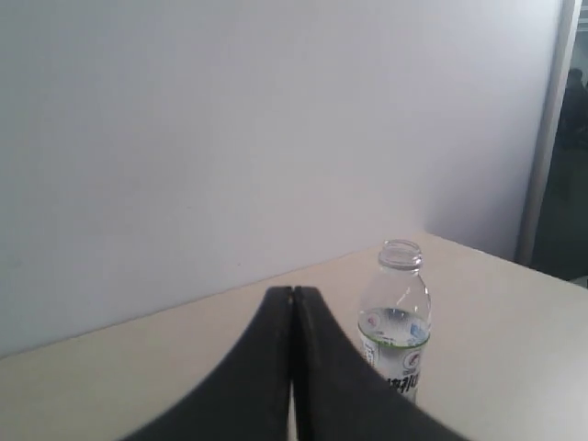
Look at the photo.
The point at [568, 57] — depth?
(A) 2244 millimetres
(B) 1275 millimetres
(B)
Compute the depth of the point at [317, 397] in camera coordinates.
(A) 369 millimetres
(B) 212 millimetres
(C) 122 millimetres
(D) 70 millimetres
(D)
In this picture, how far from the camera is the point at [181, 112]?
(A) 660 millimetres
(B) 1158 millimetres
(A)
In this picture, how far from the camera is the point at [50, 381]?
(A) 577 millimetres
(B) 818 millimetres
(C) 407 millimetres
(A)
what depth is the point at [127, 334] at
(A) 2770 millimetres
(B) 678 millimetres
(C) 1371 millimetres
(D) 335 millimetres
(B)
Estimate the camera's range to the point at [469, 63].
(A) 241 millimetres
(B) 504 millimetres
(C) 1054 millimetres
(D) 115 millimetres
(C)
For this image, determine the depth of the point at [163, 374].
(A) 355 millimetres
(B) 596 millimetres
(B)
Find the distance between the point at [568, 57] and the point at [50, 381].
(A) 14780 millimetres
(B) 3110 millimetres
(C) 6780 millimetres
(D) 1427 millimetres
(D)
